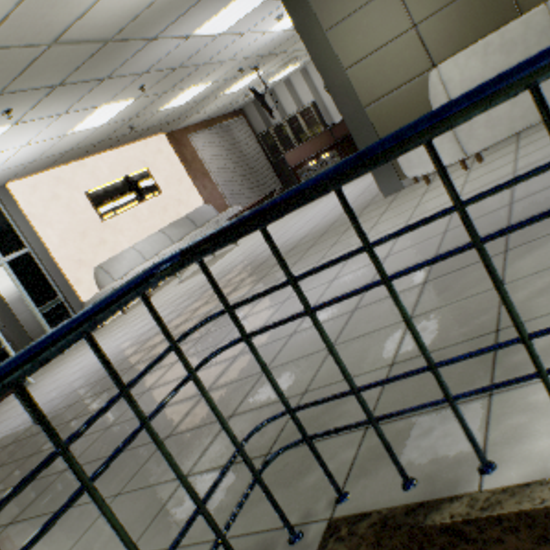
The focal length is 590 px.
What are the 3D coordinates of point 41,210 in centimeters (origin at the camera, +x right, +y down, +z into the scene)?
(-468, -127, 1182)

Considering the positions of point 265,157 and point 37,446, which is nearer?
point 37,446

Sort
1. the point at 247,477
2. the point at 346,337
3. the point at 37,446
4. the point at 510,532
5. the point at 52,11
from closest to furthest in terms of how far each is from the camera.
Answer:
the point at 510,532
the point at 247,477
the point at 346,337
the point at 37,446
the point at 52,11

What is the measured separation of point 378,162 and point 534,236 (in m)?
2.20

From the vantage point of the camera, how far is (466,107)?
134 centimetres

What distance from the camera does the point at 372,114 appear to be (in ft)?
23.9

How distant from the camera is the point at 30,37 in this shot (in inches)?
229

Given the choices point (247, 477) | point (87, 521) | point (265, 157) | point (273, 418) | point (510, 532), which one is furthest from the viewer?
point (265, 157)

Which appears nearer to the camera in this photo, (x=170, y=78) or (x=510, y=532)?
(x=510, y=532)

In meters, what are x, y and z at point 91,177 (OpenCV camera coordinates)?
(-4.15, -2.17, 13.33)

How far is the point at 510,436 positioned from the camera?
178 centimetres

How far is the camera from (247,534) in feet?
6.72

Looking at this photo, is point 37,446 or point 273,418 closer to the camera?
point 273,418

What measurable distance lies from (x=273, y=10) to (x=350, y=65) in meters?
3.61

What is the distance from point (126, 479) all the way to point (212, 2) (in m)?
6.66

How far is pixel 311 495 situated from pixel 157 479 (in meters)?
1.18

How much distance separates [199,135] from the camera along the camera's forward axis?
17.5 meters

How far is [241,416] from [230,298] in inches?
145

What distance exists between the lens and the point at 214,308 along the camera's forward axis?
680 cm

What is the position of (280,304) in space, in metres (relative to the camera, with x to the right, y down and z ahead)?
(0.05, 0.26, 5.14)

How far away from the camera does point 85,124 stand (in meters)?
10.3

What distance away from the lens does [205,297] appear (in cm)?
802

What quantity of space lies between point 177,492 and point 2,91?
18.9 ft
